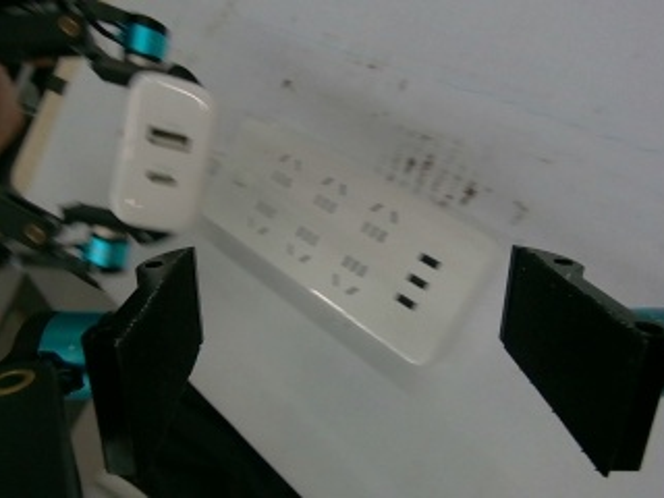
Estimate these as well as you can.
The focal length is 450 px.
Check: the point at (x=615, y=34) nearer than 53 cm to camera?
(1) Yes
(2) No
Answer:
(1)
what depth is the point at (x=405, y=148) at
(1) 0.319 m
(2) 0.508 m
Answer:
(1)
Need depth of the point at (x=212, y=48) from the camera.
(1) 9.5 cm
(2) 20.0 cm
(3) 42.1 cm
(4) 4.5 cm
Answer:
(3)
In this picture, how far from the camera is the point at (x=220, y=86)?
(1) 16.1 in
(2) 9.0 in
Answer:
(1)
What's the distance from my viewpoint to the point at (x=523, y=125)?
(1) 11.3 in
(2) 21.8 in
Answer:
(1)
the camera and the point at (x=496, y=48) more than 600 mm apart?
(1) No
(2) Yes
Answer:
(1)
